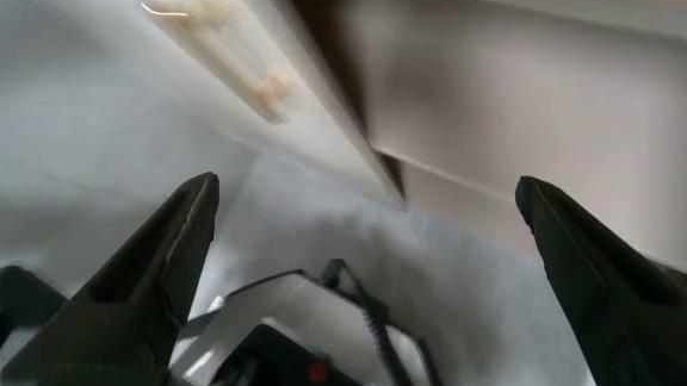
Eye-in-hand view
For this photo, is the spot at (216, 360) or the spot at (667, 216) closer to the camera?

The spot at (667, 216).

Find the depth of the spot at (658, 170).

Around 39.3 centimeters.

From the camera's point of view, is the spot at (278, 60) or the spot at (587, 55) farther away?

The spot at (587, 55).

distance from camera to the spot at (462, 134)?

Around 46.1 centimeters.

